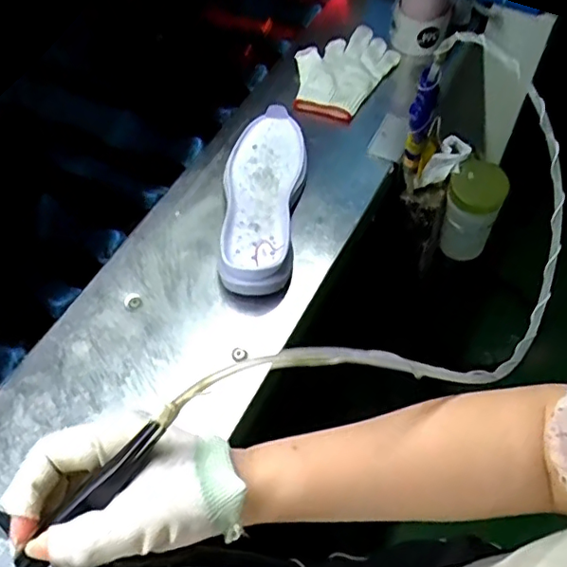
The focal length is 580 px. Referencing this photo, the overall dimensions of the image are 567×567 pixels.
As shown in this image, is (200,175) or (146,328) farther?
(200,175)

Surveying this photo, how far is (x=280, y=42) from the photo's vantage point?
98.1 cm

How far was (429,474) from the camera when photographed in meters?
0.338

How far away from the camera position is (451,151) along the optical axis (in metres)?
0.796

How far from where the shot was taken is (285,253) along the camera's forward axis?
642 millimetres

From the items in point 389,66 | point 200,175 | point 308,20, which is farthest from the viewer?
point 308,20

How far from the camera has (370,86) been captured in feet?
2.628

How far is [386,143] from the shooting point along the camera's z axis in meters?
0.762

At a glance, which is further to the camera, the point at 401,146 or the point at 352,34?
the point at 352,34

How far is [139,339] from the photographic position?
619 mm

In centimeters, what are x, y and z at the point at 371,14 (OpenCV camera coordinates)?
(14.4, -44.0, 95.3)

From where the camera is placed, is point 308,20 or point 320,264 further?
point 308,20

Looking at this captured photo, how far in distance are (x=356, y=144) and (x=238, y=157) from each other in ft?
0.513

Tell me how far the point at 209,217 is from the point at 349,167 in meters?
0.191

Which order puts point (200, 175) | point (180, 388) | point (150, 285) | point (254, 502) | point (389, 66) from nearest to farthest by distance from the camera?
1. point (254, 502)
2. point (180, 388)
3. point (150, 285)
4. point (200, 175)
5. point (389, 66)

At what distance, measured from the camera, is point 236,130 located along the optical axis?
802 millimetres

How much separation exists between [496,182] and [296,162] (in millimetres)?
274

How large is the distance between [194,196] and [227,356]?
0.227 metres

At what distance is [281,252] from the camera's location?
64.2 cm

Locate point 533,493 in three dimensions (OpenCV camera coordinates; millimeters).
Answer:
(148, 125, 346)

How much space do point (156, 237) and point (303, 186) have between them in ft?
0.629

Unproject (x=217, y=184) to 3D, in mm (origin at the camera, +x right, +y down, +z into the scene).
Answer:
(-83, -125, 734)

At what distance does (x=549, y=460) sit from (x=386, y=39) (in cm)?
75.1
